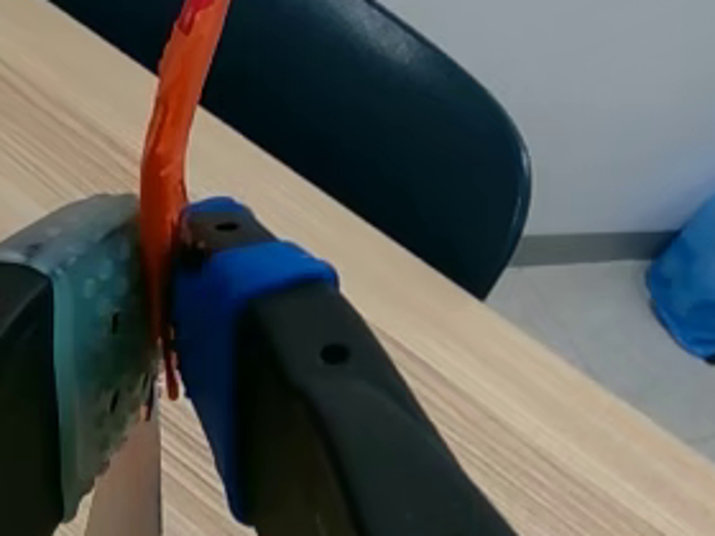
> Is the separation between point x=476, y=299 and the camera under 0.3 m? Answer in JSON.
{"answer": false}
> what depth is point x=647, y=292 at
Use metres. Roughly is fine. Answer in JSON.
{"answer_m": 2.1}
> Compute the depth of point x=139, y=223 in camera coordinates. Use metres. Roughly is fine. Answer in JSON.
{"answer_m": 0.1}
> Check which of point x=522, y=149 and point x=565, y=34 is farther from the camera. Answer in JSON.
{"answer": "point x=565, y=34"}
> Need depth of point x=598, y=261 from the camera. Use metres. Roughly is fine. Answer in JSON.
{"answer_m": 2.0}
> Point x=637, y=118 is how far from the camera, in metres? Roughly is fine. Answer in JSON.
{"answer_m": 1.6}
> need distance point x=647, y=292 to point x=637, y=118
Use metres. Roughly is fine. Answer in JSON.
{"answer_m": 0.5}
